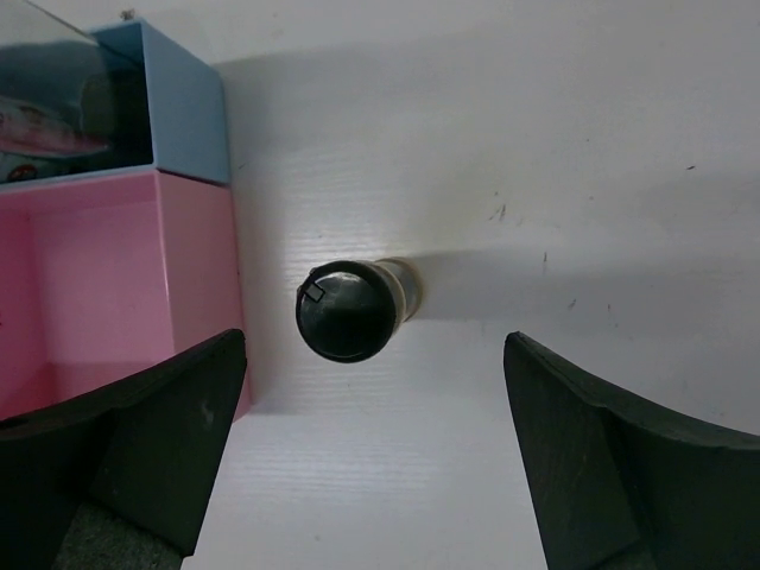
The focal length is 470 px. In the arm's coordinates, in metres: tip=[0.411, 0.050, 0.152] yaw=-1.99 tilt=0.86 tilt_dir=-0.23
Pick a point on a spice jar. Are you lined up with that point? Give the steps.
Spice jar: at (344, 311)
Going straight down, the gripper lands at: (394, 328)
Error right in the picture ≈ -0.019 m
Error up in the picture ≈ 0.007 m
Picture right, in the arm's axes = (cos(yaw), sin(yaw)) = (cos(-1.99), sin(-1.99)) = (-0.407, -0.913)
Picture up, in the arm's axes = (-sin(yaw), cos(yaw)) = (0.913, -0.407)
Move = error right × picture right + error up × picture up = -0.019 × (-0.407, -0.913) + 0.007 × (0.913, -0.407) = (0.014, 0.014) m
Target = tip + move = (0.411, 0.050) + (0.014, 0.014) = (0.425, 0.064) m
Distance to move = √(0.014² + 0.014²) = 0.01980 m
Lined up (within 0.02 m)? 0.01980 < 0.02, so yes
